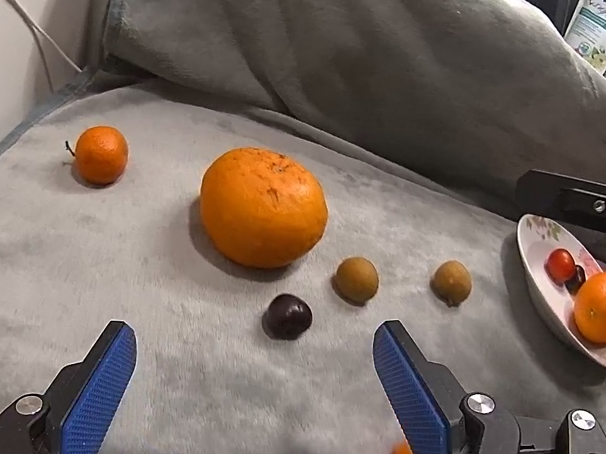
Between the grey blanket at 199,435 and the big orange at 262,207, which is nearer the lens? That would be the grey blanket.
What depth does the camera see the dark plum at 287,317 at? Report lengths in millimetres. It's 187 millimetres away.
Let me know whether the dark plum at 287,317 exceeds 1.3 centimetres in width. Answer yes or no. Yes.
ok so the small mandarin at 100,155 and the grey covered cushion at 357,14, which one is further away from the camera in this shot Farther: the grey covered cushion
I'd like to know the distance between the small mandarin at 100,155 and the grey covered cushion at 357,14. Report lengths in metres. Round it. Somewhere around 0.21 metres.
